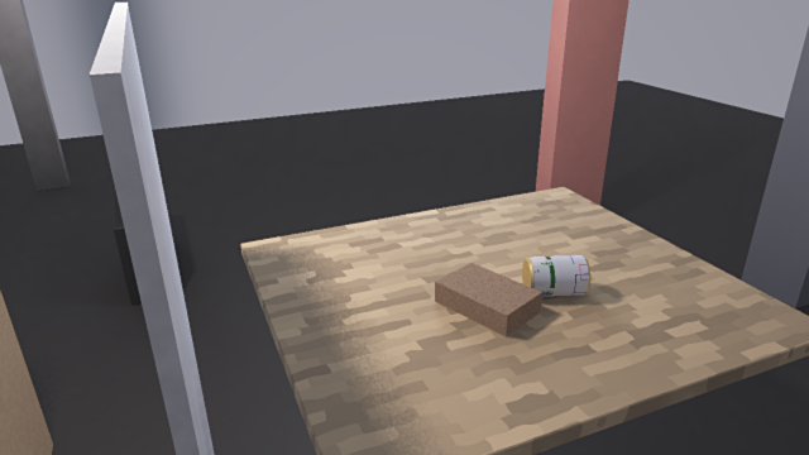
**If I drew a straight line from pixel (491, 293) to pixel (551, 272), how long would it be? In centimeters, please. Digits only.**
12

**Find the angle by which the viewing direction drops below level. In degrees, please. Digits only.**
25

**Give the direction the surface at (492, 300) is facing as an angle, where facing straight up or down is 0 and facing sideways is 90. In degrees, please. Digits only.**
1

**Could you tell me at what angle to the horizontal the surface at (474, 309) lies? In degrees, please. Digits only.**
89

